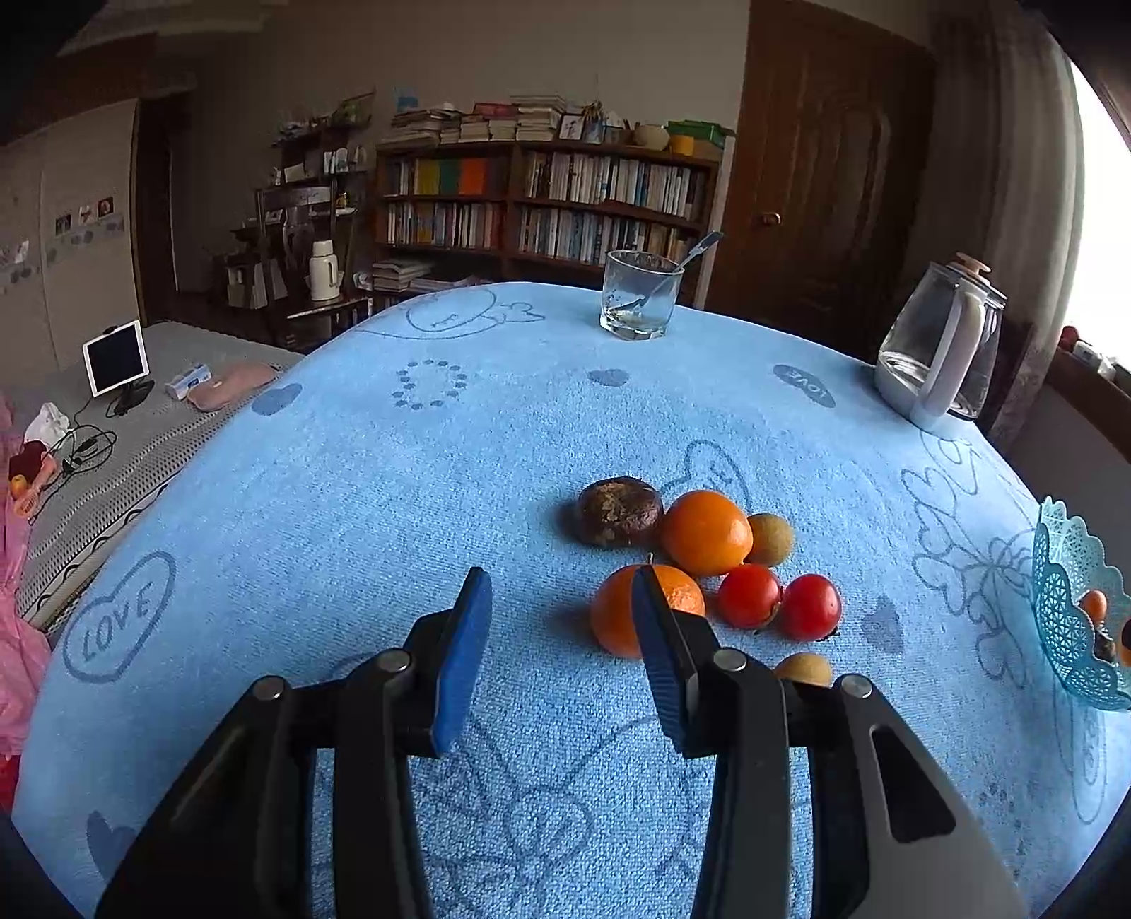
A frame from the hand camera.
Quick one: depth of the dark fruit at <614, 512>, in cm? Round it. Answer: 18 cm.
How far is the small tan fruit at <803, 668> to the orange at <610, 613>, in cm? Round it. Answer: 8 cm.
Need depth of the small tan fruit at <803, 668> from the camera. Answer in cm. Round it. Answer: 13 cm.
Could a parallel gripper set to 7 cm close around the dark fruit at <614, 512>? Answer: Yes.
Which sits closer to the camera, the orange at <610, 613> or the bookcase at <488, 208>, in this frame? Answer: The orange.
